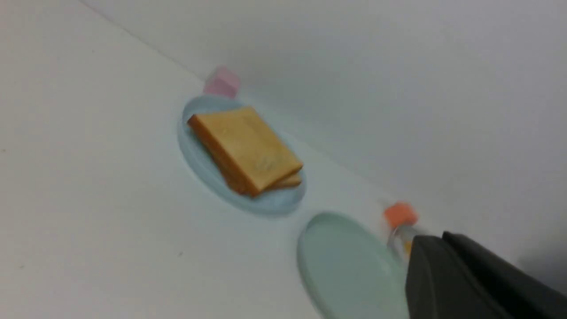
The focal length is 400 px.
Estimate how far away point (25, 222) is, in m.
0.280
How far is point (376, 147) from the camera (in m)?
0.696
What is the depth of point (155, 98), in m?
0.442
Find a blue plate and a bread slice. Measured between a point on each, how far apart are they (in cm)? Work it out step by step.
Blue plate: pixel (276, 202), depth ≈ 45.7 cm
Bread slice: pixel (250, 153), depth ≈ 44.5 cm
Offset in the image plane ≈ 6.2 cm
Depth offset = 45.7 - 44.5 = 1.2 cm
Total distance = √(offset in the image plane² + depth offset²) = √(6.2² + 1.2²) = 6.3 cm
